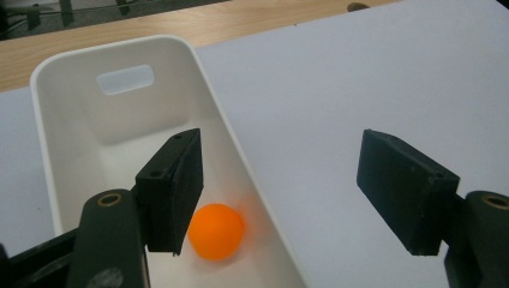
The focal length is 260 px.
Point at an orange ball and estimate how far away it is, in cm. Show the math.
Location: (216, 232)
Endpoints: (209, 259), (223, 204)
Span in the image = sqrt((223 - 209)**2 + (259 - 204)**2) = 57 px
Physical span ~ 4.2 cm
Distance = focal length * physical span / span in the image = 260 * 4.2 / 57 = 19.2 cm
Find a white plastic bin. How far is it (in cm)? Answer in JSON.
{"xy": [72, 126], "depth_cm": 20.3}
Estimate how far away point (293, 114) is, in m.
0.292
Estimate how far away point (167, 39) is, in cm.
18.7
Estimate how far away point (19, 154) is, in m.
0.241
